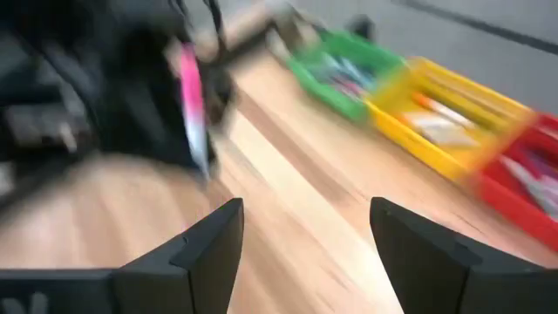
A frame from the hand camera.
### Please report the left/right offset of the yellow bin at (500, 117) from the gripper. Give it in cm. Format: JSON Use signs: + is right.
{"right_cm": 26.3}

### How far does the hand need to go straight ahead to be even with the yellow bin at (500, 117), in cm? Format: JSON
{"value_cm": 24.8}

